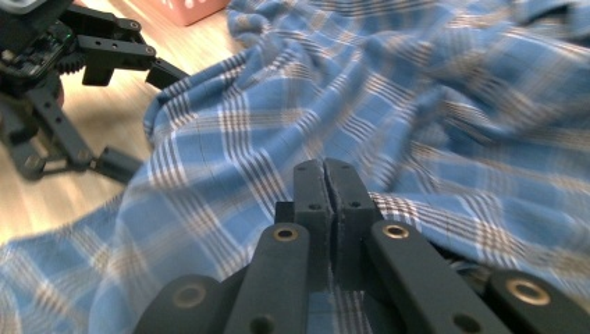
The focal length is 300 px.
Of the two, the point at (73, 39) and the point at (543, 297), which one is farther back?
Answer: The point at (73, 39).
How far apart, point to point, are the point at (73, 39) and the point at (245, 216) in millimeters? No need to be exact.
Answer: Around 160 mm.
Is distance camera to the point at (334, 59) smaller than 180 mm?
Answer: No.
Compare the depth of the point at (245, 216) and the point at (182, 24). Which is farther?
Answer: The point at (182, 24).
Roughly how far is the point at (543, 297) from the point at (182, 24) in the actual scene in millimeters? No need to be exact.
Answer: Around 353 mm.
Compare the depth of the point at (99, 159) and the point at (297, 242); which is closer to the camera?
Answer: The point at (297, 242).
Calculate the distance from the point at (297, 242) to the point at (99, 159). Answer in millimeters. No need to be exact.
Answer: Around 160 mm.
